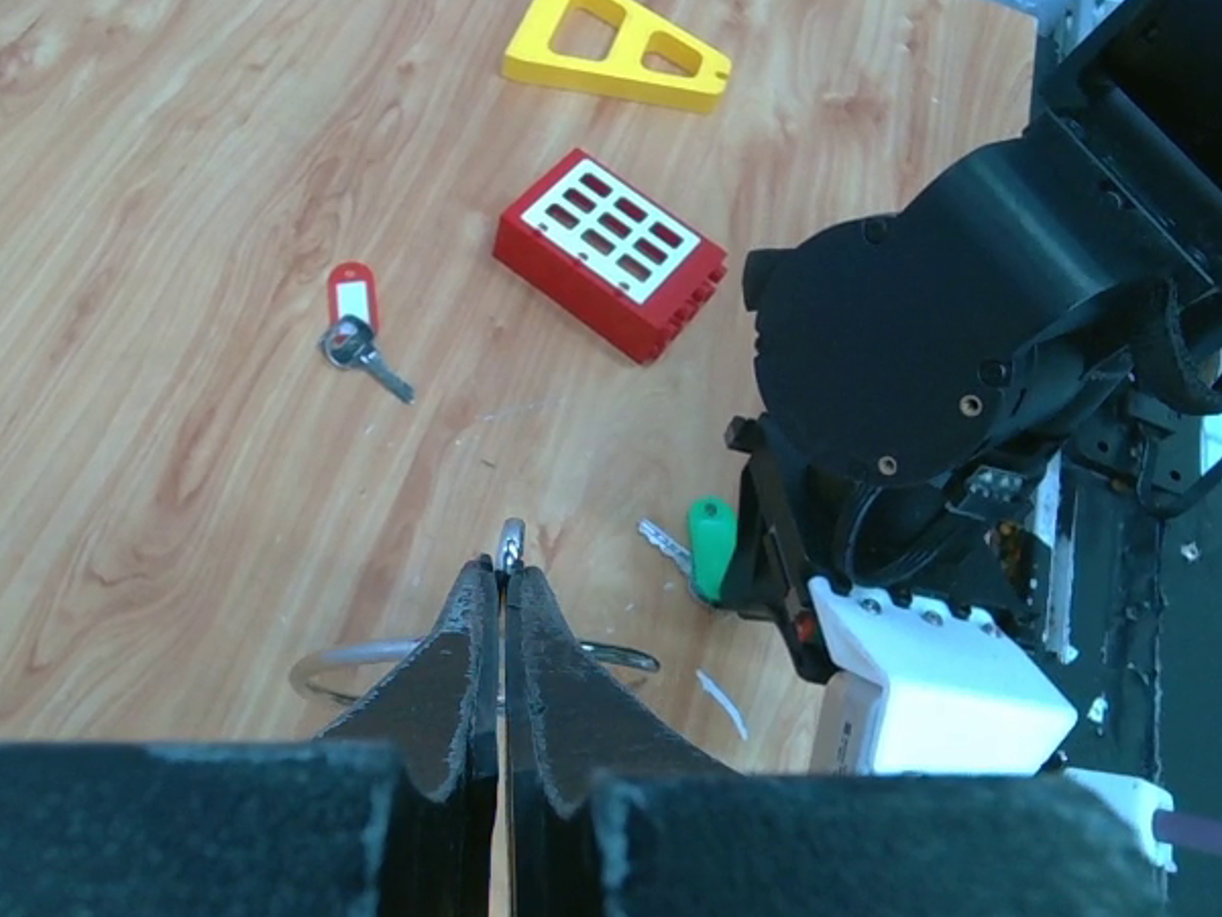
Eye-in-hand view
Question: Held up as a printed transparency and seen from its reverse side, which side of the red block at x=595, y=245 would the key at x=349, y=339 be on, left or right?
Answer: Right.

Question: Is a right pan the correct fix for the key at x=349, y=339 being off-centre?
Answer: No.

